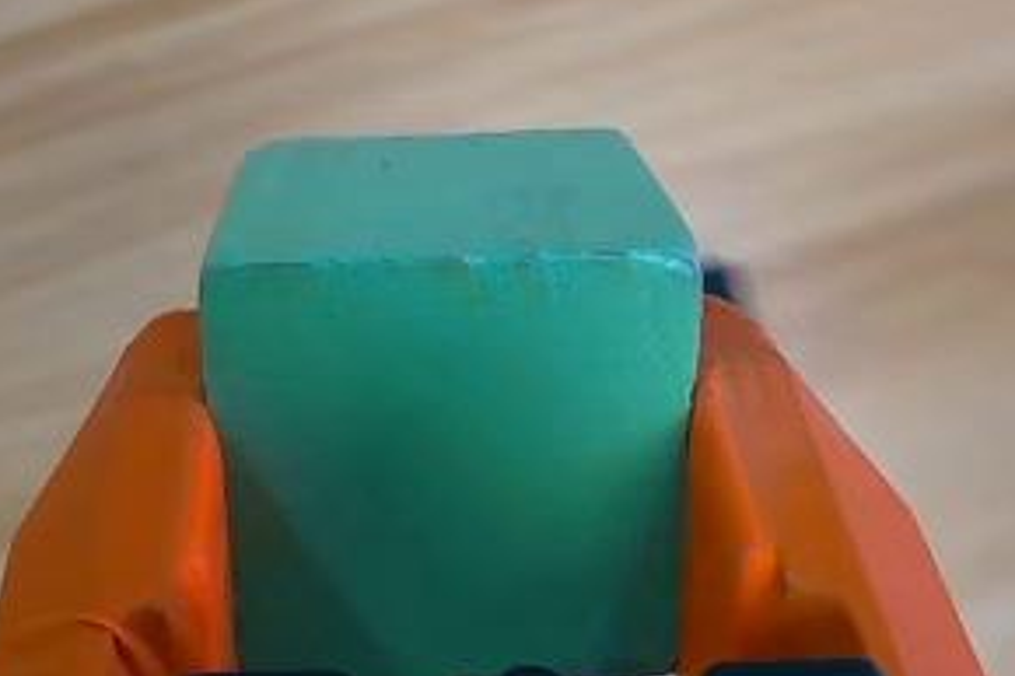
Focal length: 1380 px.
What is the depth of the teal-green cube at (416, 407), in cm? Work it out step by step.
Real size ≈ 4.1 cm
Endpoints: (214, 414), (686, 400)
Apparent size = √((686 - 214)² + (414 - 400)²) = 472 px
Distance = focal length · real size / apparent size = 1380 · 4.1 / 472 = 12.0 cm
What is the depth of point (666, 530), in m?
0.124
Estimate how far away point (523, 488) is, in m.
0.123
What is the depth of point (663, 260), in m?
0.115
